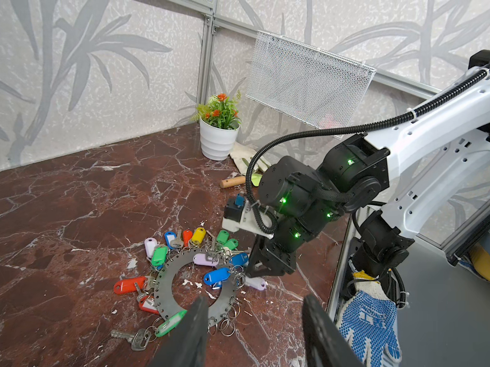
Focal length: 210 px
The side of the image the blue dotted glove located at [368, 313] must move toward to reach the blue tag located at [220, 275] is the left.
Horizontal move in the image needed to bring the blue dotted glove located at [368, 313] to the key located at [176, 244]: left.
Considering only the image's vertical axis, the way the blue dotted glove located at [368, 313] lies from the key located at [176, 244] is down.
